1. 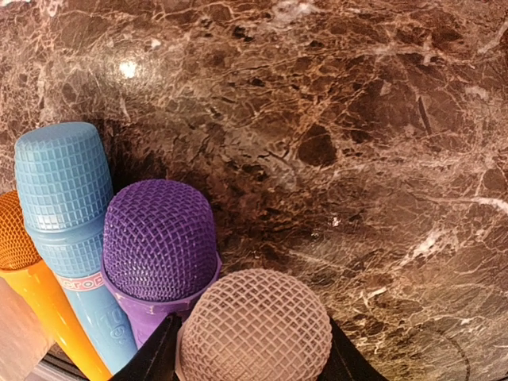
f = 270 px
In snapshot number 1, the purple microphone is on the left.
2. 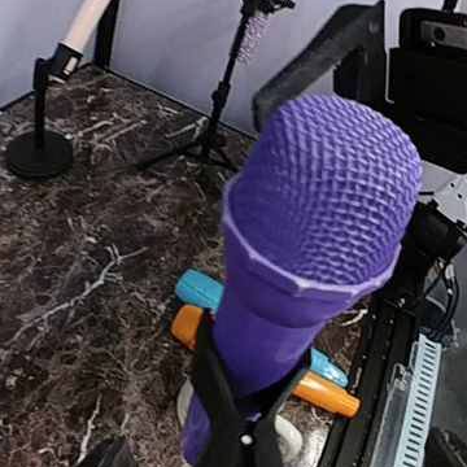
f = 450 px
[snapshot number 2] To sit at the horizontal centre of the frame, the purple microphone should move left.
